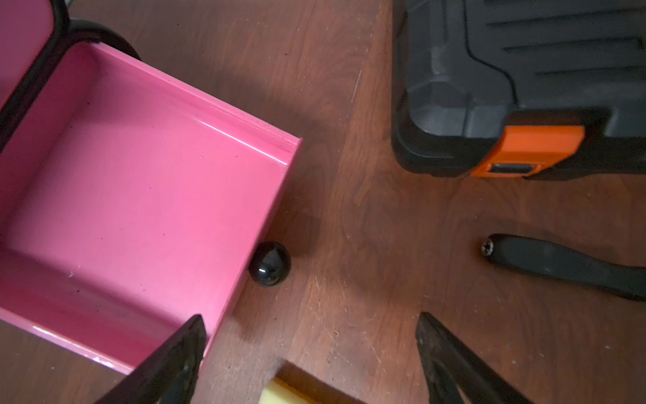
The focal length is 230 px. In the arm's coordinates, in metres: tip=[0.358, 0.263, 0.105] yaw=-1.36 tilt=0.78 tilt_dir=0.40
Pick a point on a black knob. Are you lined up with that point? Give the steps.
Black knob: at (270, 265)
Where the gripper would land if lowered vertically: (334, 301)
Error right in the image: about -0.039 m
Error up in the image: about 0.025 m
Image right, in the arm's axes = (cos(yaw), sin(yaw)) = (cos(-1.36), sin(-1.36)) = (0.209, -0.978)
Image up, in the arm's axes = (-sin(yaw), cos(yaw)) = (0.978, 0.209)
Move = error right * image right + error up * image up = -0.039 * (0.209, -0.978) + 0.025 * (0.978, 0.209) = (0.016, 0.043) m
Goal = tip + move = (0.358, 0.263) + (0.016, 0.043) = (0.374, 0.306) m
Length of the move = sqrt(0.016^2 + 0.043^2) = 0.046 m
Lined up (within 0.02 m)? 0.046 >= 0.02, so no
